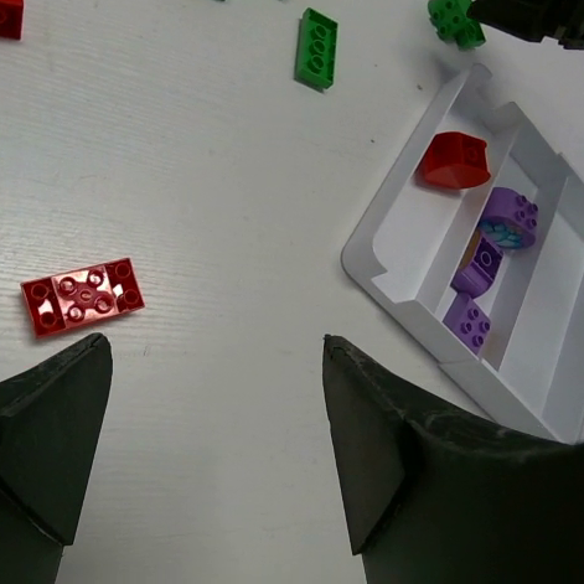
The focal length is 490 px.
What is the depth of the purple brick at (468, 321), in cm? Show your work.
Real span ≈ 3.9 cm
Edge pixels: (452, 305), (485, 338)
Apparent span = √((485 − 452)² + (338 − 305)²) = 47 px
Distance from the camera = focal length × real span ÷ apparent span = 490 × 3.9 ÷ 47 = 40.7 cm
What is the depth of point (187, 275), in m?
0.327
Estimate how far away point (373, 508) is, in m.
0.094
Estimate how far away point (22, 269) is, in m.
0.282
